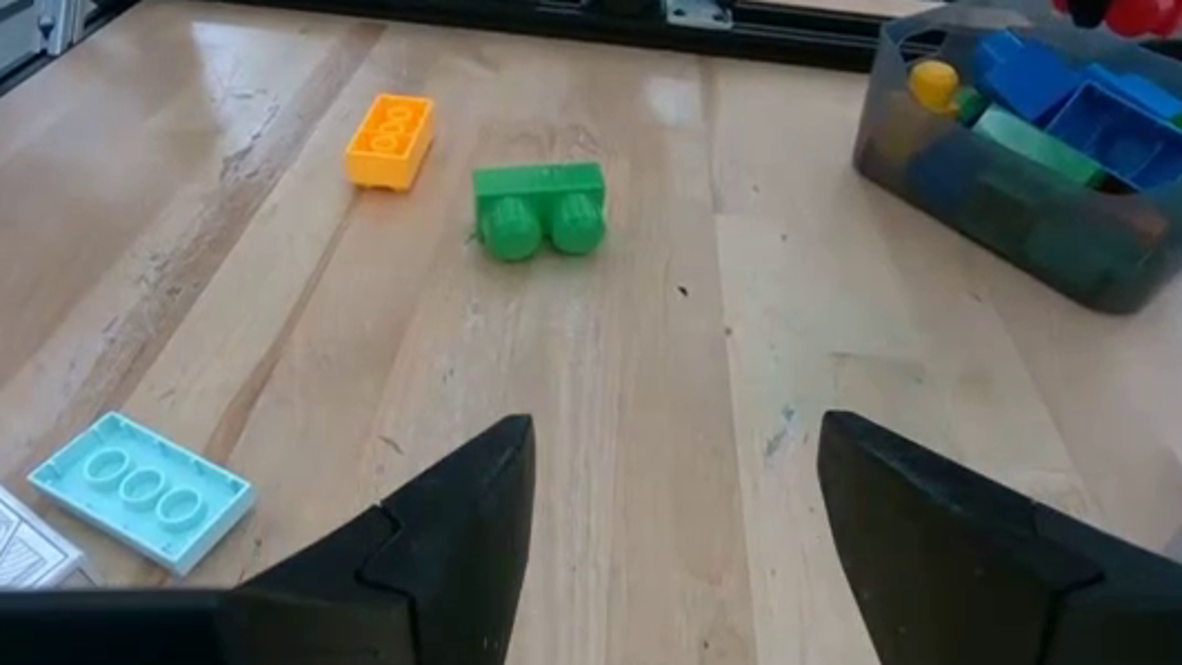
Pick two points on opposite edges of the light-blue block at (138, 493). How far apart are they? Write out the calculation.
Physical span ≈ 3.4 cm
Edges: (114, 534), (170, 441)
Apparent span = √((170 - 114)² + (534 - 441)²) = 109 px
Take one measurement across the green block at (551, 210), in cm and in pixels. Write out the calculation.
Physical span ≈ 6.0 cm
Edges: (475, 215), (602, 207)
Apparent span = √((602 - 475)² + (215 - 207)²) = 127 px
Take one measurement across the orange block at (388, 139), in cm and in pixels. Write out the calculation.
Physical span ≈ 3.9 cm
Edges: (360, 126), (422, 155)
Apparent span = √((422 - 360)² + (155 - 126)²) = 68 px
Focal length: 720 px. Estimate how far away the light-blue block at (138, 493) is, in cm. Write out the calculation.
Depth = focal length × physical span / apparent span = 720 × 3.4 / 109 = 22.5 cm
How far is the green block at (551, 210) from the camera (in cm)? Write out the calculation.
Depth = focal length × physical span / apparent span = 720 × 6.0 / 127 = 34.0 cm
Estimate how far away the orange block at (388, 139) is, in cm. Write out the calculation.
Depth = focal length × physical span / apparent span = 720 × 3.9 / 68 = 41.3 cm
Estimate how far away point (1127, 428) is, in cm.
30.8
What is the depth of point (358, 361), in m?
0.296
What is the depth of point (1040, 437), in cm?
30.0
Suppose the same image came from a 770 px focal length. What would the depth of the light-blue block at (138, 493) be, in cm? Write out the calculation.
Depth = focal length × physical span / apparent span = 770 × 3.4 / 109 = 24.0 cm
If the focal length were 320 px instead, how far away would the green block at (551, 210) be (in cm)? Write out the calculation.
Depth = focal length × physical span / apparent span = 320 × 6.0 / 127 = 15.1 cm
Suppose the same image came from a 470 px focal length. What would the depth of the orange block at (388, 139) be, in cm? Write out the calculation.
Depth = focal length × physical span / apparent span = 470 × 3.9 / 68 = 27.0 cm
